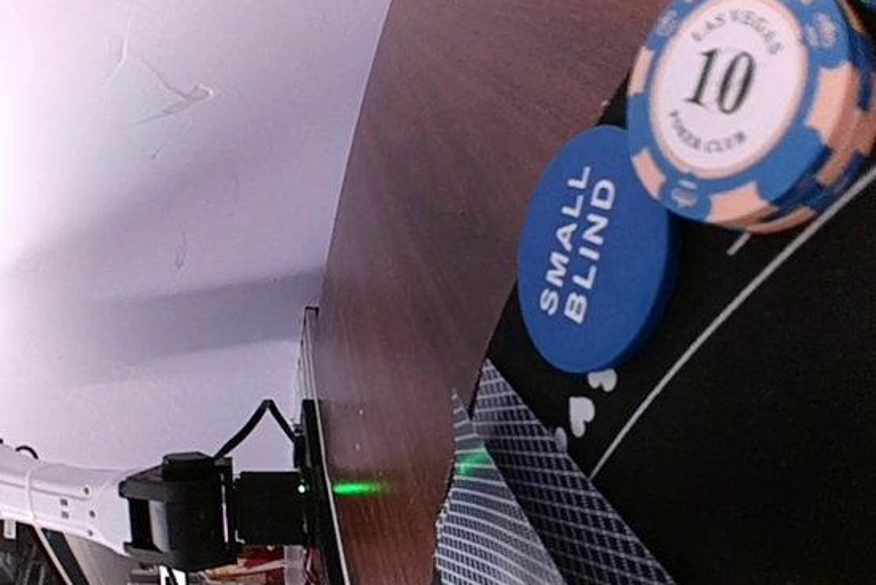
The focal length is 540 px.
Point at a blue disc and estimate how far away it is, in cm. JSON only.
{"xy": [598, 251], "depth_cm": 9.7}
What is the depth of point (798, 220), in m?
0.06
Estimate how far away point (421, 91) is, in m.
0.23
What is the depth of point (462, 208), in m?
0.17
